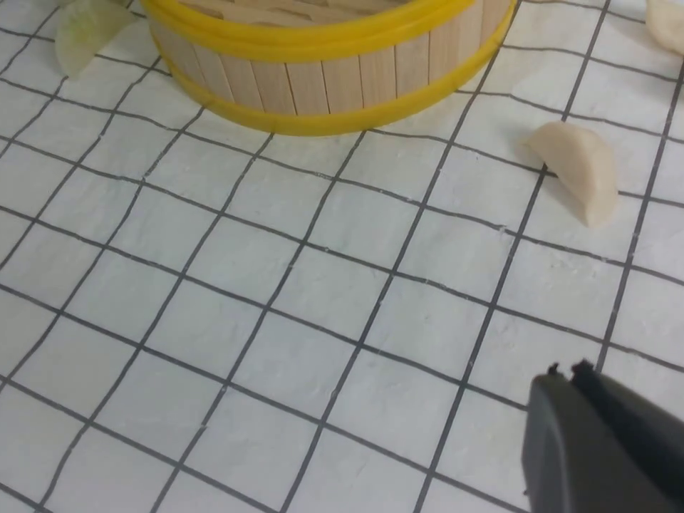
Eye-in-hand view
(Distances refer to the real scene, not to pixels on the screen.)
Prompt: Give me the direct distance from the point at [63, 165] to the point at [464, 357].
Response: About 9.8 in

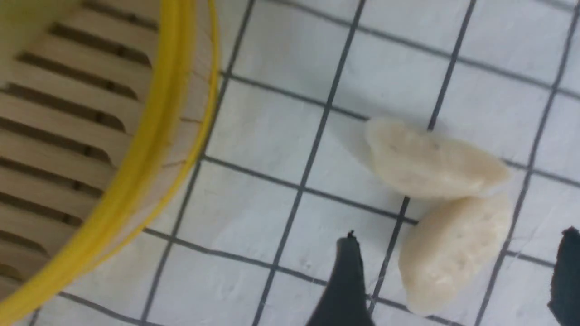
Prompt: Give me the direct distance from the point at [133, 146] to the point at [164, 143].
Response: About 0.4 in

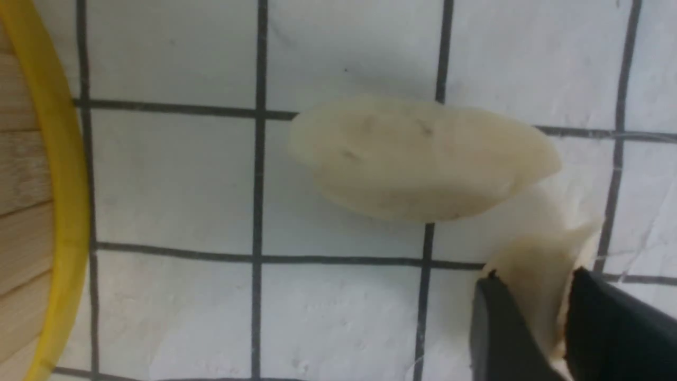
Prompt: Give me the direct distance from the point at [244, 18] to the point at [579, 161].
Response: About 4.1 in

